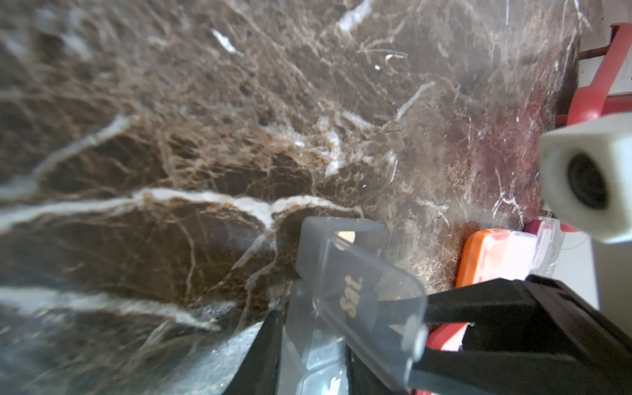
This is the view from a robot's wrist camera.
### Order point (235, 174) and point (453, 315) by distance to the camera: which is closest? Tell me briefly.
Point (235, 174) is closer.

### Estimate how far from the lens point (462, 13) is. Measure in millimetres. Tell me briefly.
Approximately 141 millimetres.

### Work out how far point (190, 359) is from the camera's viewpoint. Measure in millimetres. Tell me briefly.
I'd say 85 millimetres.

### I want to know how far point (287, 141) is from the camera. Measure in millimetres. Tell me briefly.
The depth is 90 millimetres.

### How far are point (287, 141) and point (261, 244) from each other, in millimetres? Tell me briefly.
I'd say 41 millimetres.

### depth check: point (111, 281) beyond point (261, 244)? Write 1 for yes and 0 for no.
0

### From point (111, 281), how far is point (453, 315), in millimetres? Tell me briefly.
It's about 138 millimetres.

